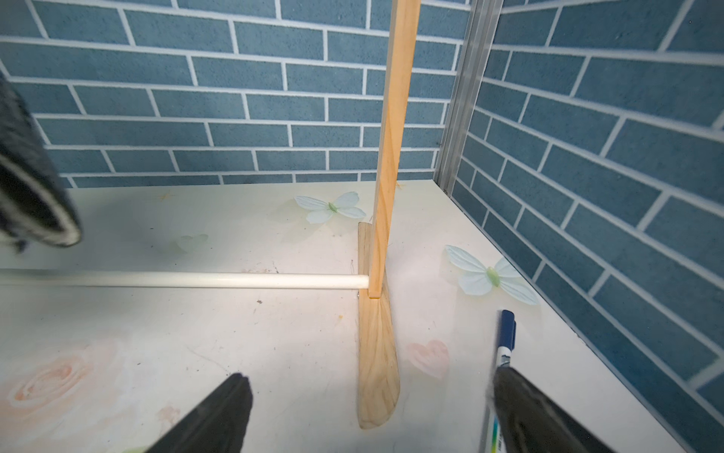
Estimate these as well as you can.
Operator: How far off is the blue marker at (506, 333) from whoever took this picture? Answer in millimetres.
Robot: ~240 mm
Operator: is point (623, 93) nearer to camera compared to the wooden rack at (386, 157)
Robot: no
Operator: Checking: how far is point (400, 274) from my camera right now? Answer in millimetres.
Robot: ~299 mm
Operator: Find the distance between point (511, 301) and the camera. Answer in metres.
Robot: ~0.277 m
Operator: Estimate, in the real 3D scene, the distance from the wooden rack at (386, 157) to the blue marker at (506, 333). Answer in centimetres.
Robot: ~19.2 cm
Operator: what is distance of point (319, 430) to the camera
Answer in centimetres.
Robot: ~17.2 cm
